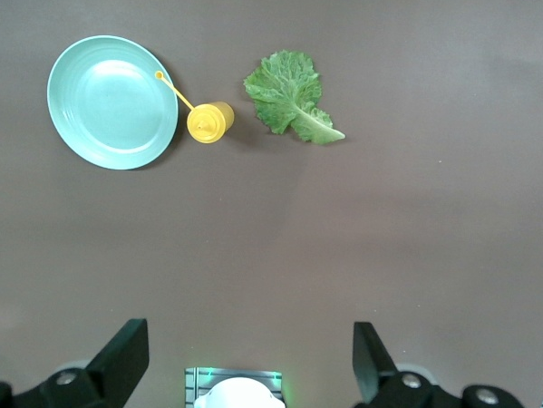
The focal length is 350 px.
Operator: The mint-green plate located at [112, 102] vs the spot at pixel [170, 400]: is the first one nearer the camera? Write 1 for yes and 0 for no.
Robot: 1
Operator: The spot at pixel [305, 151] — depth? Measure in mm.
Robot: 587
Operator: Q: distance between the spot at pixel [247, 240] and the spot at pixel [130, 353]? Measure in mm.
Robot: 498
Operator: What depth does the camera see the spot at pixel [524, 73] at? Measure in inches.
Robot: 22
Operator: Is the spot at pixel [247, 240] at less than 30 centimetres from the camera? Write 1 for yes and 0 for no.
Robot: 0
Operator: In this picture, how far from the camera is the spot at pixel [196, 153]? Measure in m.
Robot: 0.59
